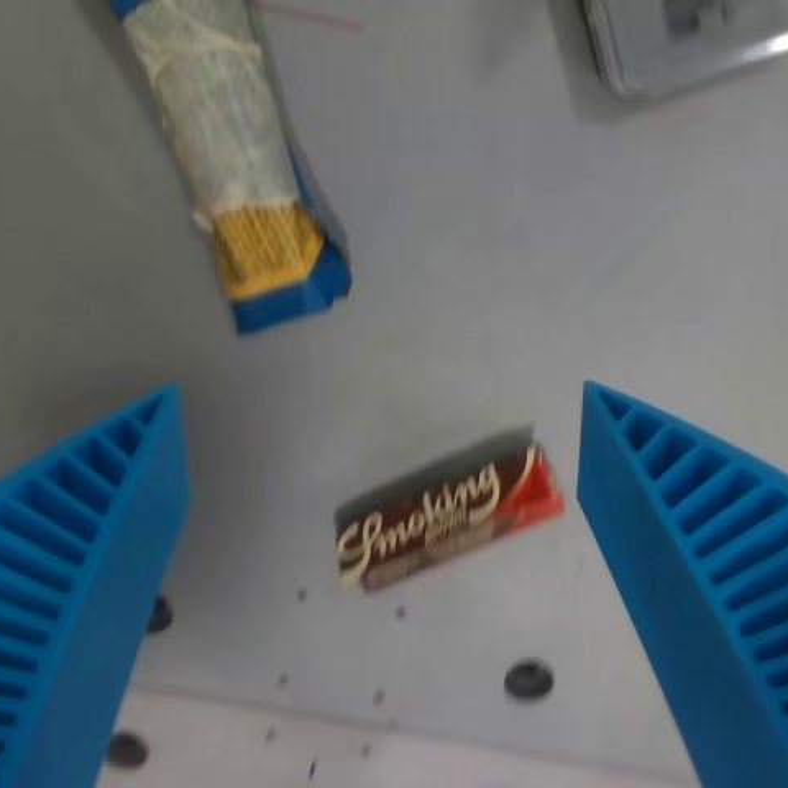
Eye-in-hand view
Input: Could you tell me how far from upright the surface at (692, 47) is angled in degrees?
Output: 83
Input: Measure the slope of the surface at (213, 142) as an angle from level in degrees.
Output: 16
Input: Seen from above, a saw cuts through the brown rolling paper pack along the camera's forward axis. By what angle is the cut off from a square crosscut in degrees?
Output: 25
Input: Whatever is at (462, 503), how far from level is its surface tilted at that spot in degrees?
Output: 66
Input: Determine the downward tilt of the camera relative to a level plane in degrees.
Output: 69
